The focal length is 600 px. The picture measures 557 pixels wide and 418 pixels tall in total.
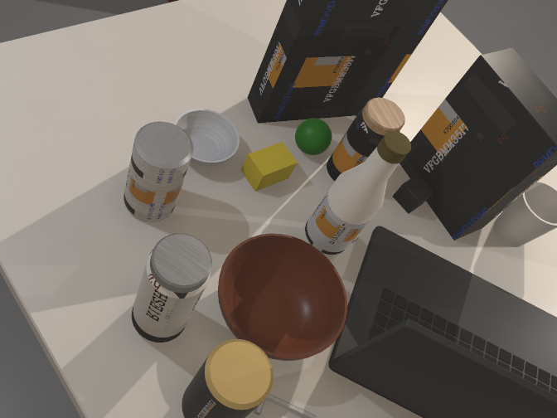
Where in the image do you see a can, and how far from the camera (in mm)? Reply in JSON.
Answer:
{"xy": [157, 170], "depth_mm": 655}

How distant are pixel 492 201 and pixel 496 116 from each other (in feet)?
0.38

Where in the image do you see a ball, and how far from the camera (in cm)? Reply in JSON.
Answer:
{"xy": [313, 136], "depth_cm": 84.9}

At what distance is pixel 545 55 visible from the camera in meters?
2.43

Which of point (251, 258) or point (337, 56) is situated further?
point (337, 56)

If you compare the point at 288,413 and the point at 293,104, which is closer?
the point at 288,413

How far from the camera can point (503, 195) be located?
0.80 meters

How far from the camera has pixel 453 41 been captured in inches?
45.69

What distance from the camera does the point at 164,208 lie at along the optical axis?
2.382ft

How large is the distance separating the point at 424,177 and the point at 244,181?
10.73 inches

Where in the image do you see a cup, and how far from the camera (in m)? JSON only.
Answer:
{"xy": [525, 221], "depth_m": 0.866}

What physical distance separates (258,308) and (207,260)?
173 millimetres

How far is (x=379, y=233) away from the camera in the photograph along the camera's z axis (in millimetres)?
838

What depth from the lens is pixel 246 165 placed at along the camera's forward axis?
0.82m

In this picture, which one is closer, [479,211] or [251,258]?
[251,258]

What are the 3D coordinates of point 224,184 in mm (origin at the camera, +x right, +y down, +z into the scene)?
(-74, -33, 814)

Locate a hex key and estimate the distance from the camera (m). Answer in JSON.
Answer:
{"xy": [284, 405], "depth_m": 0.673}

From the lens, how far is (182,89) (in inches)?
34.70

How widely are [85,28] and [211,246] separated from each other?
395 mm

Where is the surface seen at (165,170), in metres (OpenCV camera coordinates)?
(-0.124, -0.042, 0.655)

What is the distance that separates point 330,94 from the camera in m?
0.89
